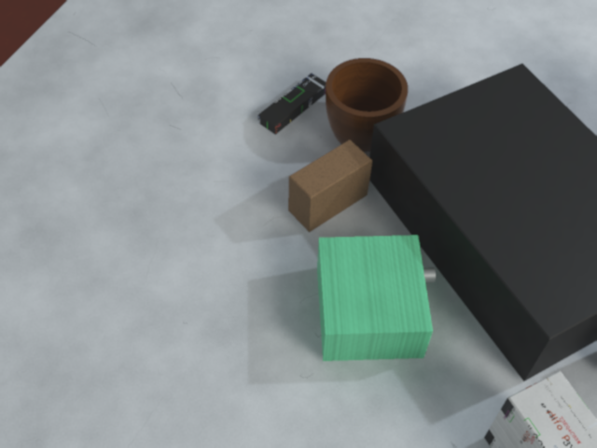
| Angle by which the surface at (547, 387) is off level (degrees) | 0 |
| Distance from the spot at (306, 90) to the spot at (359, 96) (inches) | 1.7 |
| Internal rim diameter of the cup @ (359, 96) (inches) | 2.0 |
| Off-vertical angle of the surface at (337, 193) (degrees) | 0 |
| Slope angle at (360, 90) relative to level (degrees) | 80 |
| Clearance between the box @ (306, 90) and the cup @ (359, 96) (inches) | 0.8 |
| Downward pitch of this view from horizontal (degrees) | 55 |
